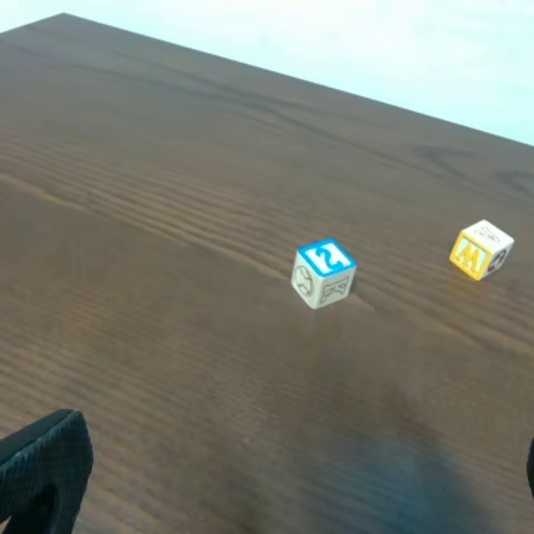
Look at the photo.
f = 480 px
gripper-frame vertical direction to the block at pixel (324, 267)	down
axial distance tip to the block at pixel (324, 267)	7.9 in
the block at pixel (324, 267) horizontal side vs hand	right
